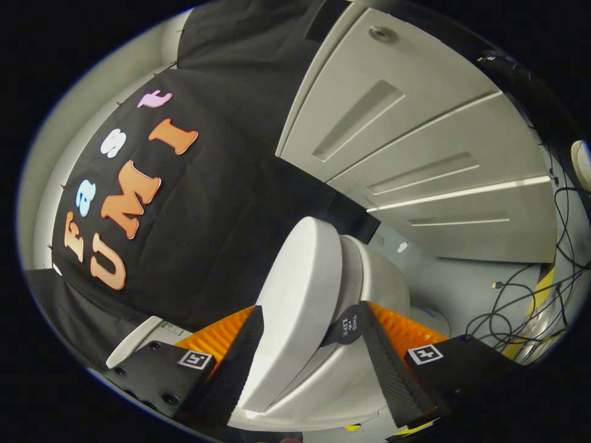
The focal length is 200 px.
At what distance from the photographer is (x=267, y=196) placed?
1026 millimetres

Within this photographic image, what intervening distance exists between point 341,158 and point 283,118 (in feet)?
2.91

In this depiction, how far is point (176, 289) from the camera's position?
92.1 cm

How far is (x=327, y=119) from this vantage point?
25.2cm

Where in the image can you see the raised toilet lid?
(294, 308)

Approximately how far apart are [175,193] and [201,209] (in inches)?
7.13

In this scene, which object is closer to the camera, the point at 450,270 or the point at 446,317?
the point at 446,317

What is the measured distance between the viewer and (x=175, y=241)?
91.6cm

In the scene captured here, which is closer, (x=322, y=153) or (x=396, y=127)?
(x=396, y=127)

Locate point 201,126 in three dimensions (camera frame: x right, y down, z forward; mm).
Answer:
(-538, -613, 923)

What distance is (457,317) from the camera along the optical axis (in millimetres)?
337

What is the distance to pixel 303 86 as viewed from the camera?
200mm

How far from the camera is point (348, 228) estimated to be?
3.662 ft

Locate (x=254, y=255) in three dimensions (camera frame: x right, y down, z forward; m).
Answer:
(-0.216, 0.203, 1.028)

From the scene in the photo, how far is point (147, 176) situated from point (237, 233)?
2.129ft

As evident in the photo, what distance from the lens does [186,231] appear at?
0.93 metres

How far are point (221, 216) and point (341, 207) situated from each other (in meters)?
0.65

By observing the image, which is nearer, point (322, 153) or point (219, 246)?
point (322, 153)
